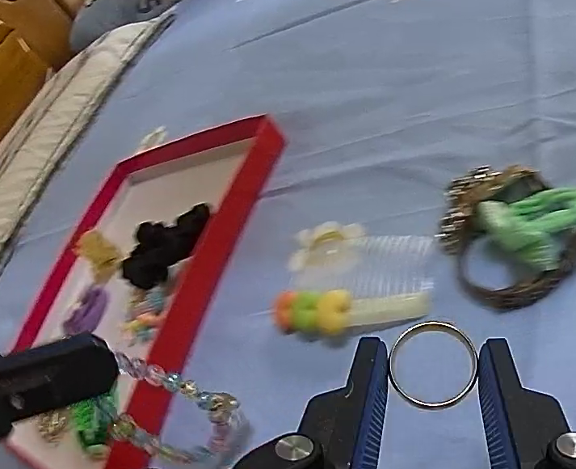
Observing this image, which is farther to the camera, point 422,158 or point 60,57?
point 60,57

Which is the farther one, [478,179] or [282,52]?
[282,52]

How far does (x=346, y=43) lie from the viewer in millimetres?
423

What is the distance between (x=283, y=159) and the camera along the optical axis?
364mm

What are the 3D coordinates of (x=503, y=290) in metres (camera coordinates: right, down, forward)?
(0.087, 0.024, 0.188)

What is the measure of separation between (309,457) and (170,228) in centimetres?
30.5

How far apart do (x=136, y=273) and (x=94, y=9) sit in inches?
35.71

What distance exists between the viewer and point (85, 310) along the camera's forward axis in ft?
1.266

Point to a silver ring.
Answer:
(432, 375)

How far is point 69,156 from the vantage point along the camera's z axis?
2.416 ft

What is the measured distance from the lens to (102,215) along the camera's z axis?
0.480 m

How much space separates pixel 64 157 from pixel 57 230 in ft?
0.718

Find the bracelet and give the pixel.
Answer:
(184, 402)

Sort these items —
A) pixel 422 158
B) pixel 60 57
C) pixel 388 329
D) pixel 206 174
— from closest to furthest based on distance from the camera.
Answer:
1. pixel 388 329
2. pixel 422 158
3. pixel 206 174
4. pixel 60 57

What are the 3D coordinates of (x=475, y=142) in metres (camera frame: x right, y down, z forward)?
(0.103, -0.052, 0.260)

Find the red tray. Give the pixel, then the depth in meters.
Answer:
[224, 236], 0.323 meters

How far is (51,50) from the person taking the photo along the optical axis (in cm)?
112.3

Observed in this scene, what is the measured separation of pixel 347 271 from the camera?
257 mm

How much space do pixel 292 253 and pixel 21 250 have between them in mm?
512

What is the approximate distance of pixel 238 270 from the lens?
31.3 cm
